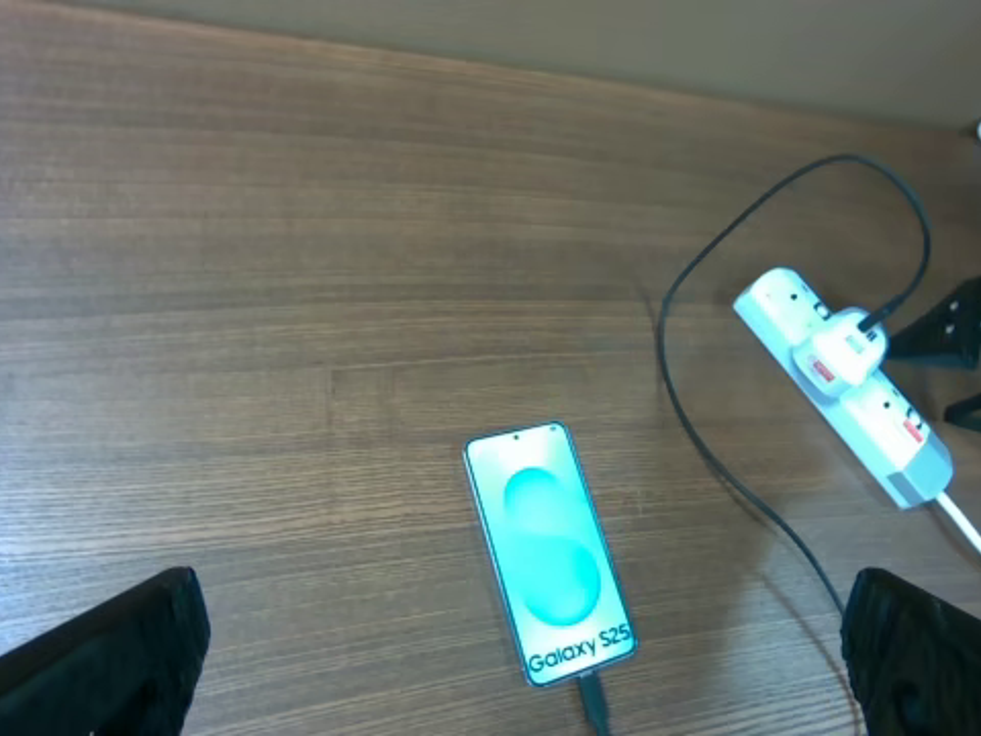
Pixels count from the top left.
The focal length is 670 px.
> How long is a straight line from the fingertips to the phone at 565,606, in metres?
0.309 metres
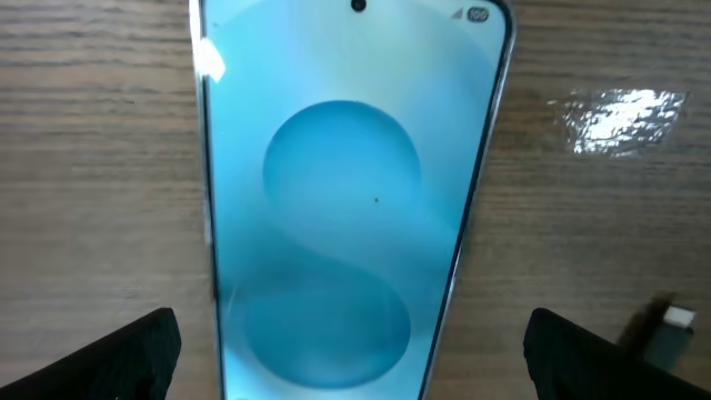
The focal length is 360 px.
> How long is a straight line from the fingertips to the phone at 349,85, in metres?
0.062 metres
